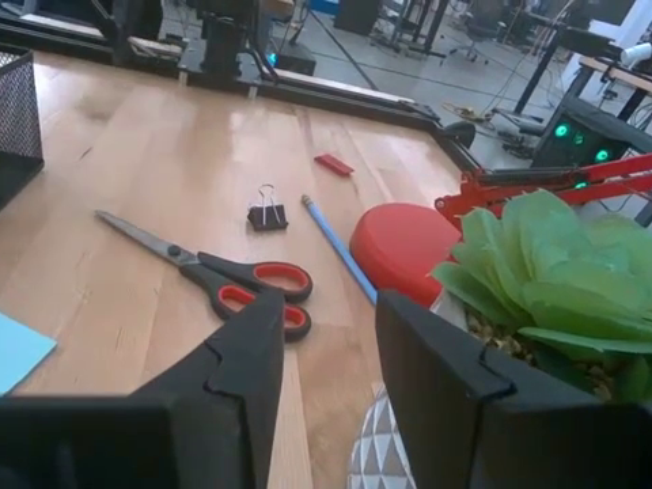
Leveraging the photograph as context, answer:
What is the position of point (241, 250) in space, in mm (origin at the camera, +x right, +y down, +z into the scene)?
(-70, 5, 354)

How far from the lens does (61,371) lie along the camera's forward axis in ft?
0.726

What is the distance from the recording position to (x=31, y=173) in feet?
1.150

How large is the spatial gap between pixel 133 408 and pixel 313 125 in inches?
25.37

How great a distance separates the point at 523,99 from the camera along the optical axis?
4.116 meters

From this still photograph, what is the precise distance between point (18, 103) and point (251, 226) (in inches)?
8.17

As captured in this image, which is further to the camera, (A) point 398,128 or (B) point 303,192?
(A) point 398,128

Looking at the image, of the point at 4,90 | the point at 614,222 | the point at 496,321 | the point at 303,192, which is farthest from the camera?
the point at 303,192

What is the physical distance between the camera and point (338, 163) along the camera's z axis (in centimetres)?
54.2

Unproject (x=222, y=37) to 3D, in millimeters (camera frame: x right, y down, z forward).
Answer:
(-158, -313, 641)

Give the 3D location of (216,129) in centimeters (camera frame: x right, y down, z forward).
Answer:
(-13.9, -14.6, 54.0)

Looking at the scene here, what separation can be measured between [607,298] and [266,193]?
35.2 cm

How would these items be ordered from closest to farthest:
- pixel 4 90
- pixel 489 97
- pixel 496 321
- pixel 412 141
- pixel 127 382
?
pixel 496 321
pixel 127 382
pixel 4 90
pixel 412 141
pixel 489 97

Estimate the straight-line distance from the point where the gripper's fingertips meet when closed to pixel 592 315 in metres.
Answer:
0.077

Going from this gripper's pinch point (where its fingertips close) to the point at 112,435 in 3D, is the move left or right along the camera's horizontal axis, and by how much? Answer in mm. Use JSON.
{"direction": "left", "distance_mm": 17}

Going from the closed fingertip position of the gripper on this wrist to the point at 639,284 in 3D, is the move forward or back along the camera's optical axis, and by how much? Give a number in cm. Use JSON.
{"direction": "forward", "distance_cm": 2.1}

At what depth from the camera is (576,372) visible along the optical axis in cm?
14.3

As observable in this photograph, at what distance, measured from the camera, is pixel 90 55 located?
62.2 centimetres

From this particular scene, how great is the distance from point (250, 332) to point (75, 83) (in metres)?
0.605

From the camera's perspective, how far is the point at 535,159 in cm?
382.7

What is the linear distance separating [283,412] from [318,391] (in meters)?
0.027

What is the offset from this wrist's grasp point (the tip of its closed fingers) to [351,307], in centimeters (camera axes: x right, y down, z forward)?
(1.7, 3.0, 22.5)

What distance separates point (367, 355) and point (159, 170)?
0.901 ft

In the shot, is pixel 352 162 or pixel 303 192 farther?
pixel 352 162

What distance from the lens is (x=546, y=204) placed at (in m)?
0.183

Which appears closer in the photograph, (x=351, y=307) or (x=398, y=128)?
(x=351, y=307)

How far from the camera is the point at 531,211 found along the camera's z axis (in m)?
0.180
